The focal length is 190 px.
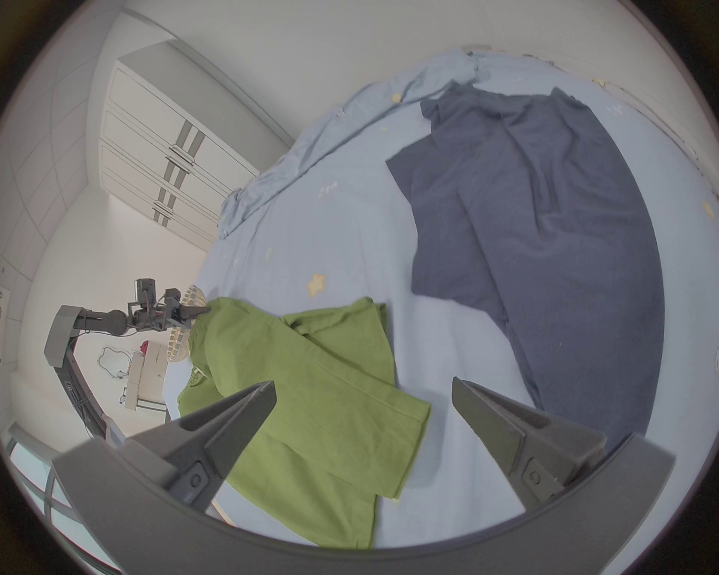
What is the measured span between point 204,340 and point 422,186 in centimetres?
44.9

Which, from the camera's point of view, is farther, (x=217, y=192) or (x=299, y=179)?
(x=217, y=192)

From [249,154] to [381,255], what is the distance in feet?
4.715

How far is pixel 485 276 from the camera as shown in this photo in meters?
0.138

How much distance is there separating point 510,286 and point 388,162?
0.964 ft

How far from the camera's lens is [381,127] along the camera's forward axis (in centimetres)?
41.7

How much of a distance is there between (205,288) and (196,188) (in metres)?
1.129

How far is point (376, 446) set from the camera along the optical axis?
0.114m

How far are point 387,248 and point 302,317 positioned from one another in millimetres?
132

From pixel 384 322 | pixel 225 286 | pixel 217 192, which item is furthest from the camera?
pixel 217 192

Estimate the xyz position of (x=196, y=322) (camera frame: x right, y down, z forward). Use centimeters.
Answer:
(-36.3, 7.8, 35.3)

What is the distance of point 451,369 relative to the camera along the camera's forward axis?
0.443 ft

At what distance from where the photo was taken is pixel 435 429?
0.121 metres

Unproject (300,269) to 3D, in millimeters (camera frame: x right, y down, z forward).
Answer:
(-96, -31, 313)

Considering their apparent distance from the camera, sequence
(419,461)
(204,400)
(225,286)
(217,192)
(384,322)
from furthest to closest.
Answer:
(217,192) → (225,286) → (204,400) → (384,322) → (419,461)

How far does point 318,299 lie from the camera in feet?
0.839

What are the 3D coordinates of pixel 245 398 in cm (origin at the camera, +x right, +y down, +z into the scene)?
(-4.4, 4.3, 6.3)

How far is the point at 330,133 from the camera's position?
504 millimetres

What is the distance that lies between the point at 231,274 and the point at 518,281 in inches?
26.52

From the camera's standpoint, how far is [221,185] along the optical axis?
1.194 m

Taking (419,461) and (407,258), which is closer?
(419,461)

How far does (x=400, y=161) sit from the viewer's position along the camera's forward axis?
28.6cm

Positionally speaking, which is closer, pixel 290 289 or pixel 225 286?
pixel 290 289
